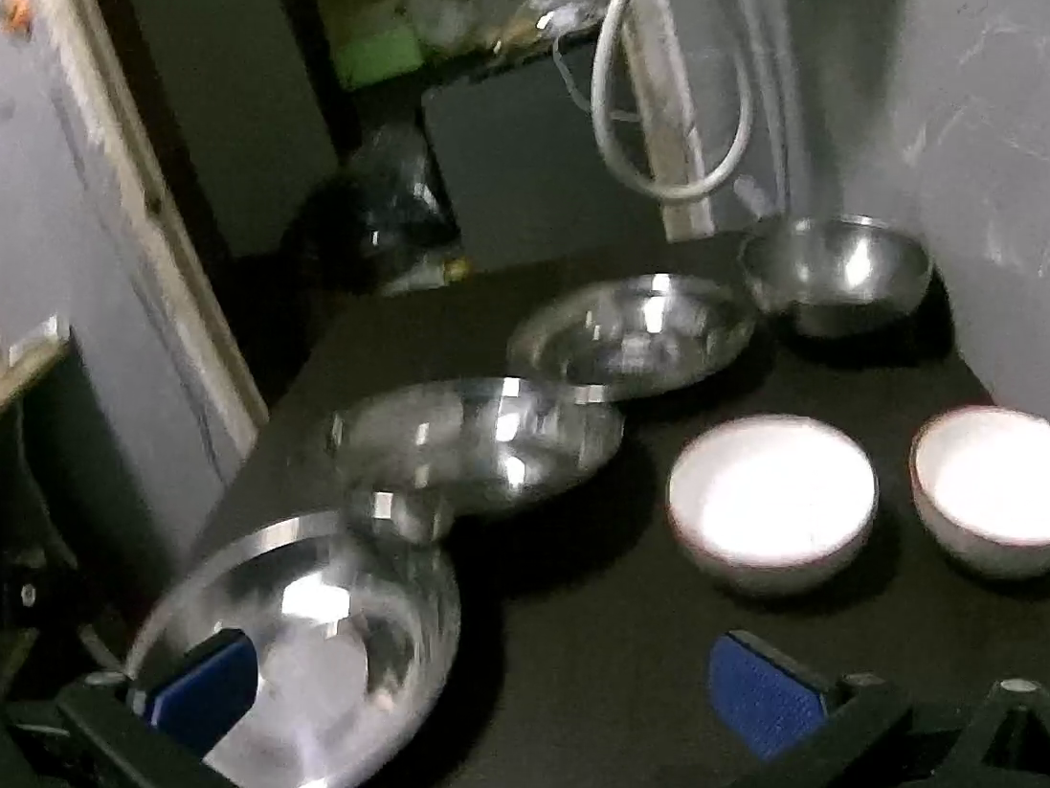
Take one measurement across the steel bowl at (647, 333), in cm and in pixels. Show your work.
Real span: about 15.6 cm
Opposite edges: (508, 362), (754, 314)
Span in pixels = sqrt((754 - 508)^2 + (362 - 314)^2) = 251 px
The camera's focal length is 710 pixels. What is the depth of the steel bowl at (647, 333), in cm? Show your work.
Depth = focal length * real span / span in pixels = 710 * 15.6 / 251 = 44.1 cm
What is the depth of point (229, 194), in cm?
169.5
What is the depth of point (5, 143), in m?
0.820
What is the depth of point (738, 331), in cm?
38.7
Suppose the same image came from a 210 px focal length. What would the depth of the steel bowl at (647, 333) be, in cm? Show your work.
Depth = focal length * real span / span in pixels = 210 * 15.6 / 251 = 13.1 cm
